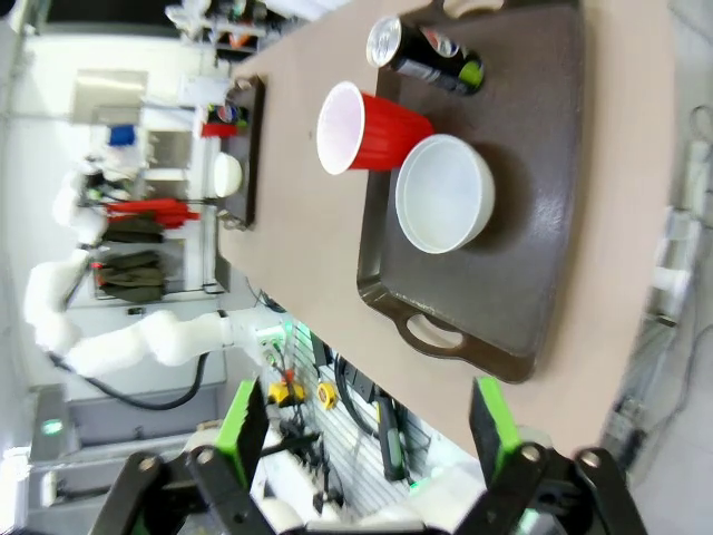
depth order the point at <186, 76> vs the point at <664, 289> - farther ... point at <186, 76>
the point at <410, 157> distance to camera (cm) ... 42.2
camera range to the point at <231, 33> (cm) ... 286.1
